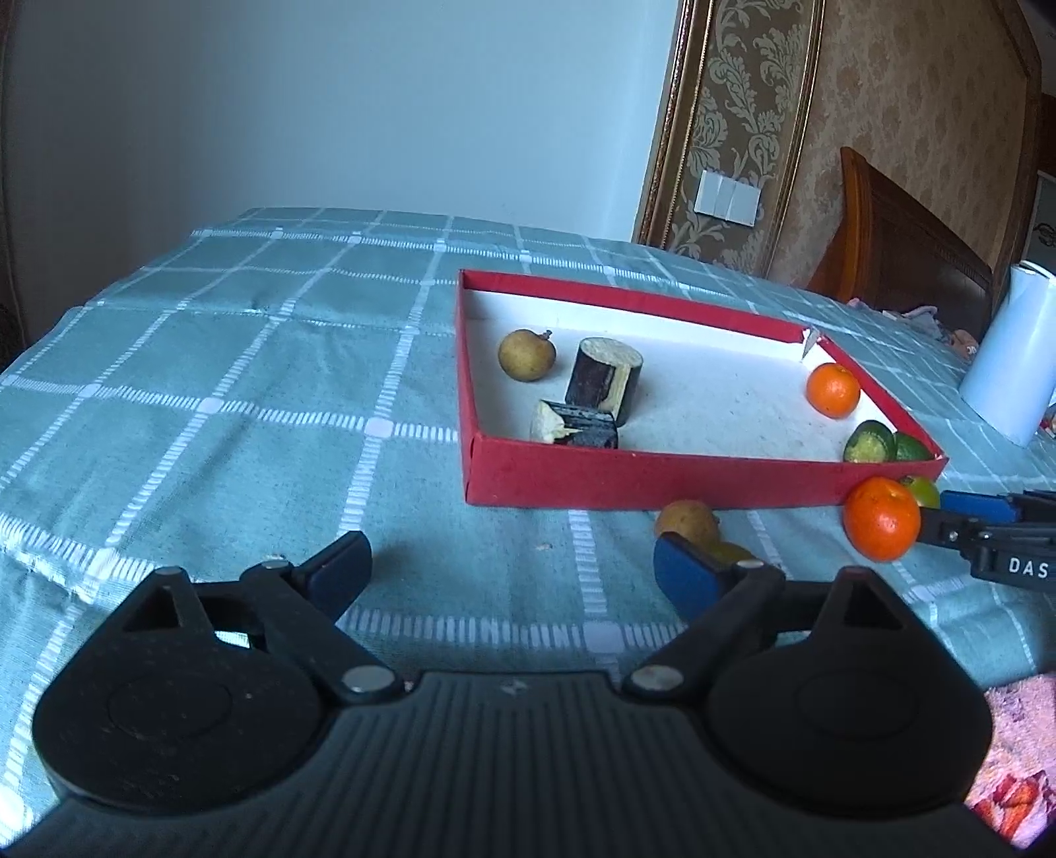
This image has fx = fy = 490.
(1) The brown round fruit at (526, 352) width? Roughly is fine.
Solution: approx. 3 cm
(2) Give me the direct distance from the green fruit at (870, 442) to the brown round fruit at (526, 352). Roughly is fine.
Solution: approx. 22 cm
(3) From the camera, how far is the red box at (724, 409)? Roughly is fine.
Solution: approx. 29 cm
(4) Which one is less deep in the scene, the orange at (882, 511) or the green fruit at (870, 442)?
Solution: the orange
